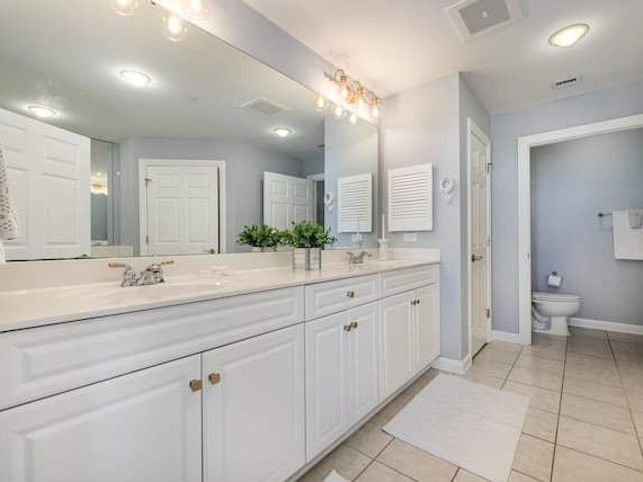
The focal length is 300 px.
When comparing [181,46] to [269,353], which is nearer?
[269,353]

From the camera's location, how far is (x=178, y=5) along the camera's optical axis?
56.8 inches

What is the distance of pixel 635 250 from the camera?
10.0 feet

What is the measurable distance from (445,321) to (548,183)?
252 cm

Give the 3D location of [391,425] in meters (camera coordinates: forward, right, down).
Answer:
(1.70, 0.40, 1.05)

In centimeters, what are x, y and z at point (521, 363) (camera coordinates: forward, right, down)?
(250, 171, 104)

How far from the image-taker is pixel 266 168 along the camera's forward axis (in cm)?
190

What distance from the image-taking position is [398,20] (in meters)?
1.83

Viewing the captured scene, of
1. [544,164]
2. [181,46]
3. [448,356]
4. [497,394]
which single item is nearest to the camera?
[181,46]

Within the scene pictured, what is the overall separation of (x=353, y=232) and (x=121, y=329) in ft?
6.34

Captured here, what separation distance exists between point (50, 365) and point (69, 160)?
0.86 meters

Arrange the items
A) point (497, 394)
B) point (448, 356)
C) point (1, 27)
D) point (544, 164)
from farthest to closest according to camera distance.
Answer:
point (544, 164), point (448, 356), point (497, 394), point (1, 27)

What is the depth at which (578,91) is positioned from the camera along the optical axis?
2.66 m

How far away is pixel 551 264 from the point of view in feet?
11.8

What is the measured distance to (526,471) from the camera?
1335 mm

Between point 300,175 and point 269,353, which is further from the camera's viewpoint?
point 300,175

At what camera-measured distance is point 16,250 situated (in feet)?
3.55

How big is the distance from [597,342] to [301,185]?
3.33 m

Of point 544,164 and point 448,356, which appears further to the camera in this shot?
point 544,164

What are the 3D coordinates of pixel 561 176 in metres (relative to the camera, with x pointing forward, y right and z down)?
(3.51, 2.89, -0.78)

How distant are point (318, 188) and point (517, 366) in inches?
86.6

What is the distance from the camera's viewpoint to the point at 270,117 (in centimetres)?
191

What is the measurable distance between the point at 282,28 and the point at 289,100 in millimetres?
418
